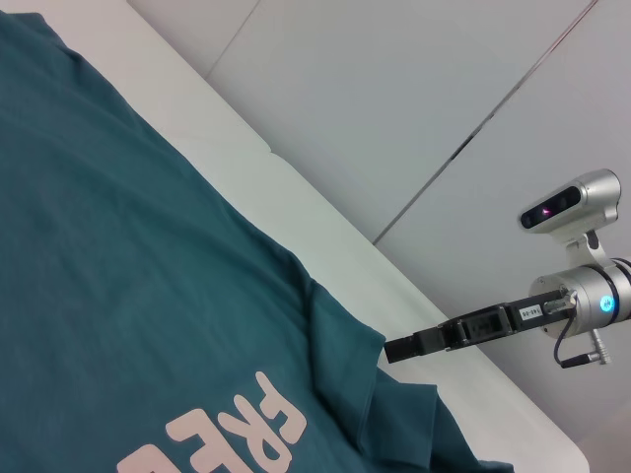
Distance, the point at [334, 189] to the point at [539, 37] (millimeters)?
=> 347 millimetres
Depth ordering question: the point at [623, 236] in front of the point at [33, 211] relative to the camera?
=> nope
The point at [444, 99] is how far from the camera (millimeters)?
=> 851 millimetres
